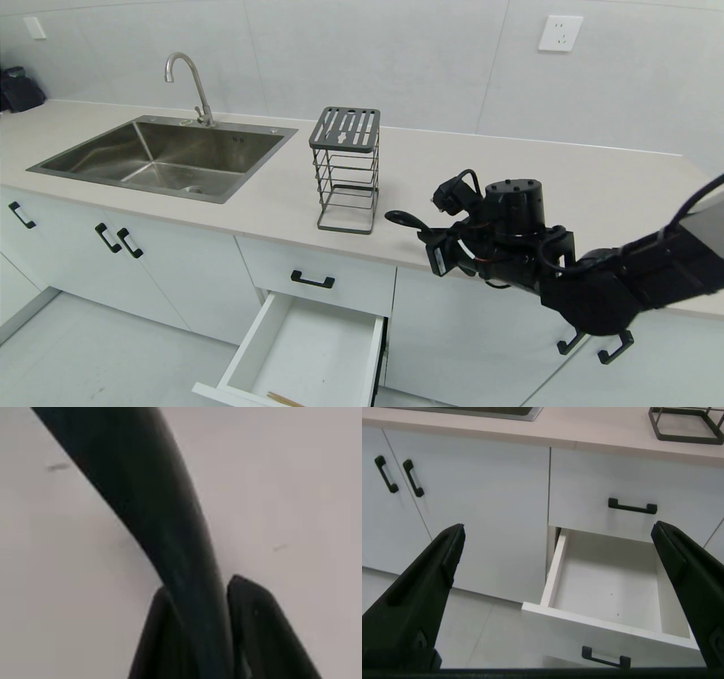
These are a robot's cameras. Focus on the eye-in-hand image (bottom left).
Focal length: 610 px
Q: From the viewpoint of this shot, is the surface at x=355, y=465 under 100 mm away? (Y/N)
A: N
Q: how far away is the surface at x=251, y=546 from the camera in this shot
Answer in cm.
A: approx. 19.2 cm
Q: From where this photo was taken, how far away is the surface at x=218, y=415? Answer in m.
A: approx. 0.216 m
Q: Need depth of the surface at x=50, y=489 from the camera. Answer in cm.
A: approx. 19.4 cm
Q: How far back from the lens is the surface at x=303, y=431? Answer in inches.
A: approx. 8.5 in
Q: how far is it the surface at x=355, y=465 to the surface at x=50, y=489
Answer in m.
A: approx. 0.104 m
